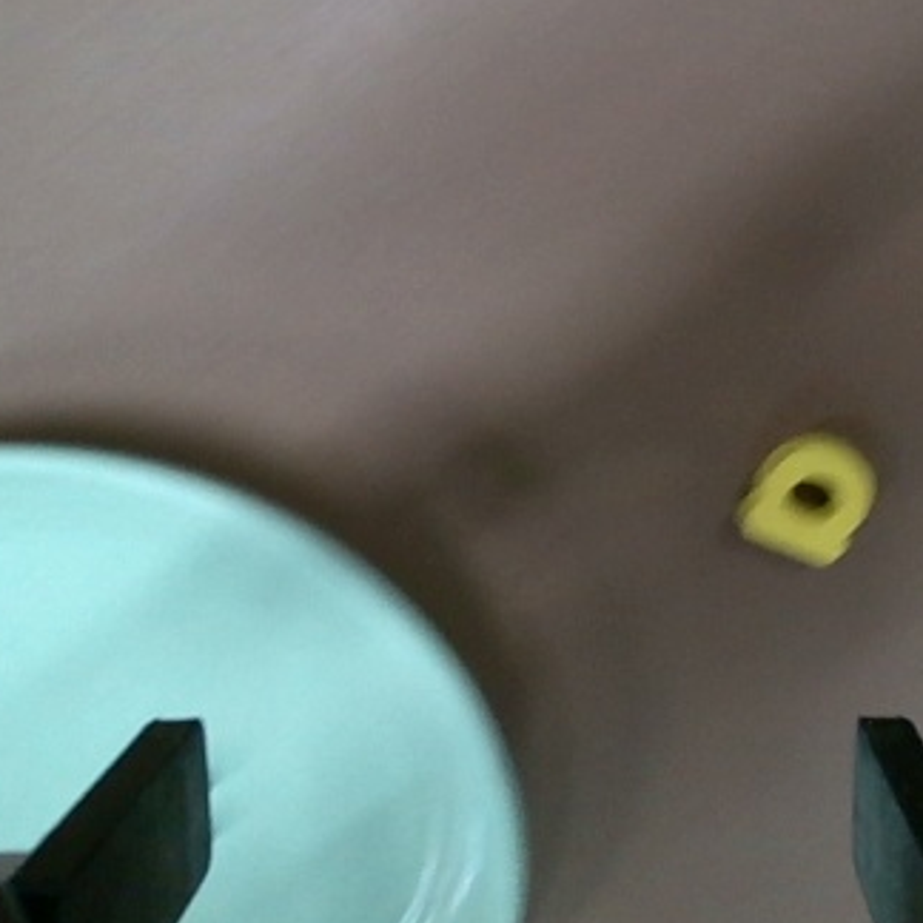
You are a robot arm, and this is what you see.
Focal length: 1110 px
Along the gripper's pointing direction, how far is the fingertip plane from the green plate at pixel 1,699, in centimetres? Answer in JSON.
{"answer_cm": 7.1}
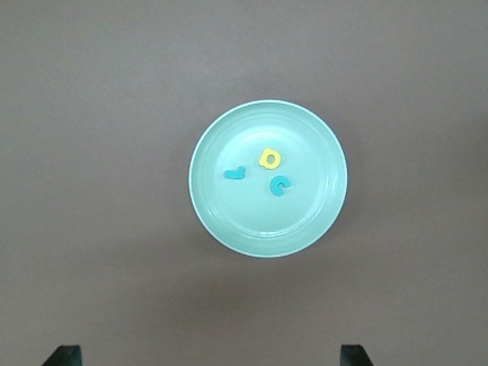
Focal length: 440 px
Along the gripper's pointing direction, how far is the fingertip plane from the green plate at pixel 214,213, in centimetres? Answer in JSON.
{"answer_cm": 39.6}
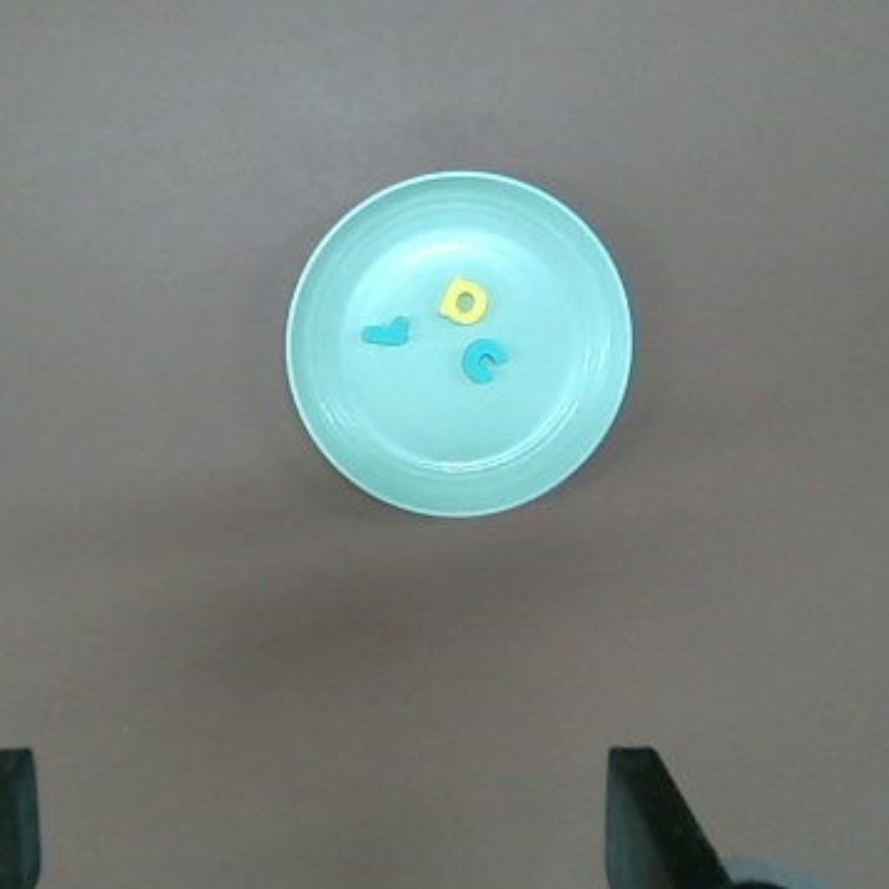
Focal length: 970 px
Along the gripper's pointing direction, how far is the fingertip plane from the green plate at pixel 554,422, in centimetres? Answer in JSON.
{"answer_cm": 41.3}
